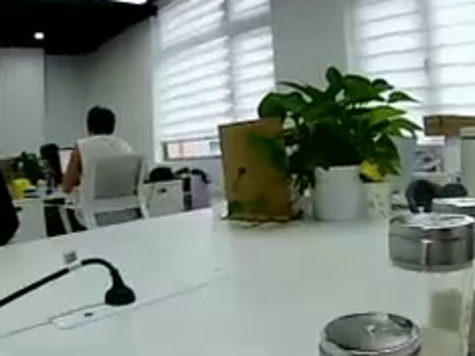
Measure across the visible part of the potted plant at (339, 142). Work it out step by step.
Physical size ≈ 30.9 cm
Opposite edges: (284, 166), (405, 114)
Size in pixels = √((405 - 284)² + (166 - 114)²) = 132 px
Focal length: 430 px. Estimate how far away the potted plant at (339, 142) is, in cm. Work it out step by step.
Distance = focal length × physical size / size in pixels = 430 × 30.9 / 132 = 100.7 cm
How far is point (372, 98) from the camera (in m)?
0.936
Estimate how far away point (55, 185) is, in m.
2.971
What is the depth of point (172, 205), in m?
3.054
